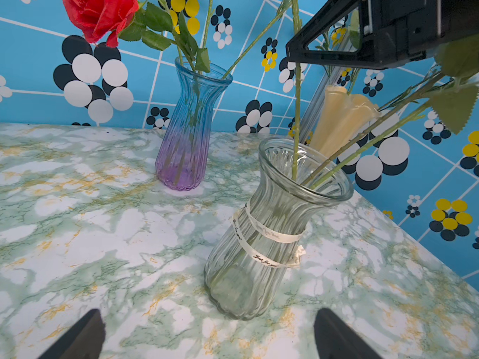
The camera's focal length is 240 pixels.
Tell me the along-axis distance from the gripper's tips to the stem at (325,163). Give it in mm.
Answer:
175 millimetres
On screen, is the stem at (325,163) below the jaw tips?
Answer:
No
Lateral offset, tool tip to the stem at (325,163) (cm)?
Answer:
Right by 12.8 centimetres
